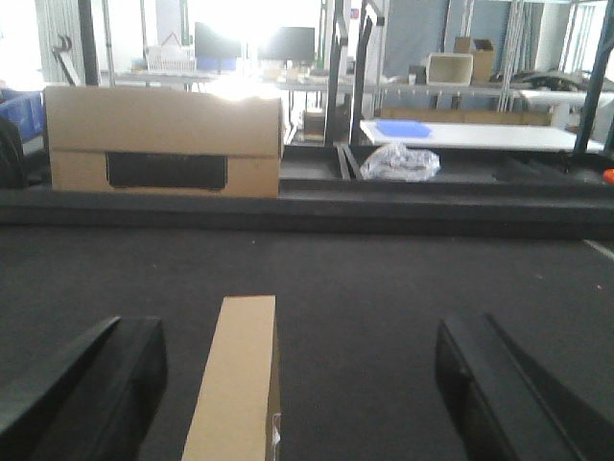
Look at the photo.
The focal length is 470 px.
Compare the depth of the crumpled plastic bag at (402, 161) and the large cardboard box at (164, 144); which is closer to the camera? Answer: large cardboard box
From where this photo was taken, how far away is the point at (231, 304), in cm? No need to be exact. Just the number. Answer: 48
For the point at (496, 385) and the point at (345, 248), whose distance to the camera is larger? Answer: point at (345, 248)
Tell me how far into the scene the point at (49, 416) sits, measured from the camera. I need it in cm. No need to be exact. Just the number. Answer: 8
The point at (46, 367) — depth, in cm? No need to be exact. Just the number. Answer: 9
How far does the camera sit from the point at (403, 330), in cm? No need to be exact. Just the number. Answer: 71
